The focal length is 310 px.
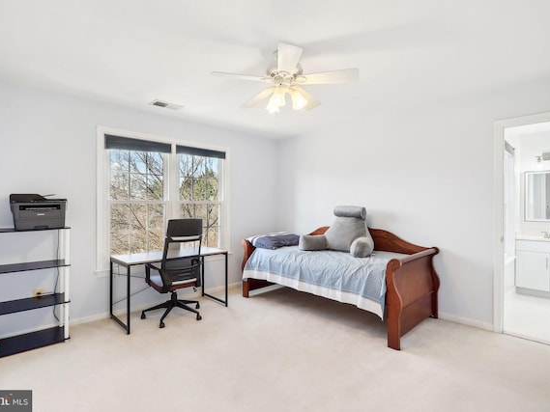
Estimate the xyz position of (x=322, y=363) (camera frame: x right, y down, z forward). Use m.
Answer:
(0.38, 1.26, 2.47)

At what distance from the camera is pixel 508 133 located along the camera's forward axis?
3.32 m

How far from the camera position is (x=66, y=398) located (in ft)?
6.57

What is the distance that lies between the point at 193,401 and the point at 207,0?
2.42 m

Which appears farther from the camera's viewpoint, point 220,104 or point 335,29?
point 220,104

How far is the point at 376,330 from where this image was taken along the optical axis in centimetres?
313

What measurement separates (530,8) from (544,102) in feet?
4.78

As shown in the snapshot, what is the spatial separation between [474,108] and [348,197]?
176cm

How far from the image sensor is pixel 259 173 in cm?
502

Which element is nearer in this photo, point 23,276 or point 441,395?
point 441,395

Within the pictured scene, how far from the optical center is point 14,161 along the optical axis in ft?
9.51

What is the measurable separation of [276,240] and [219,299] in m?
1.07

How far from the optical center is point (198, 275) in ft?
11.3

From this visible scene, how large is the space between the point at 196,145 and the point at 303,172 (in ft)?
5.57

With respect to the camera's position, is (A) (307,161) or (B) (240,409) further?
(A) (307,161)

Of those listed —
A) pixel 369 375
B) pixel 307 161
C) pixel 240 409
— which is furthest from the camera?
pixel 307 161

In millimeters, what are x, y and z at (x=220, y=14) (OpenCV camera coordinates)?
(-323, -1141, 1848)

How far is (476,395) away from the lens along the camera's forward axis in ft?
6.73

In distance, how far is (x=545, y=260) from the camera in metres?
4.00

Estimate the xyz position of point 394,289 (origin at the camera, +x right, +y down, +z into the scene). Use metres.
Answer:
(1.07, 0.75, 2.76)

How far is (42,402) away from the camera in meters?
1.97

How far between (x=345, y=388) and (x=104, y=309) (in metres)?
2.71

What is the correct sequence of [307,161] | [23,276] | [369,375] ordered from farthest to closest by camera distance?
[307,161], [23,276], [369,375]
